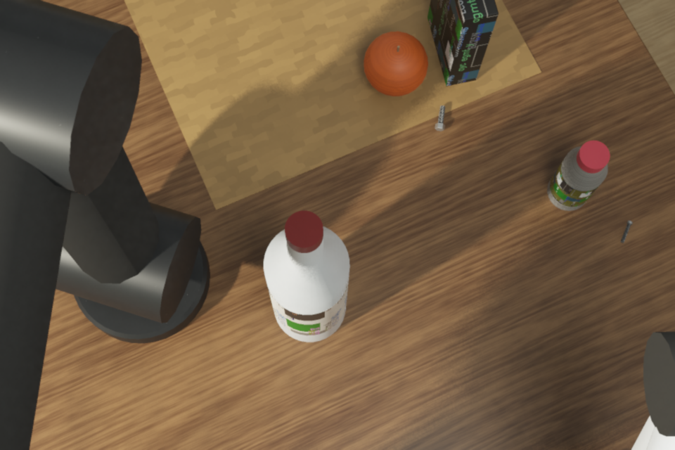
Prompt: what's the real distance the box at (x=461, y=36) to the bolt at (x=441, y=119)
(in cm) Leave out the unit.
Response: 12.6

Prompt: Work out how far the box at (x=461, y=36) is from the camera's viewpoint. (in cm) Leave out the unit.
Response: 102.7

Prompt: What depth would a depth sensor at the camera report for the bolt at (x=441, y=119), in cm? Leave out the unit.
Response: 112.8

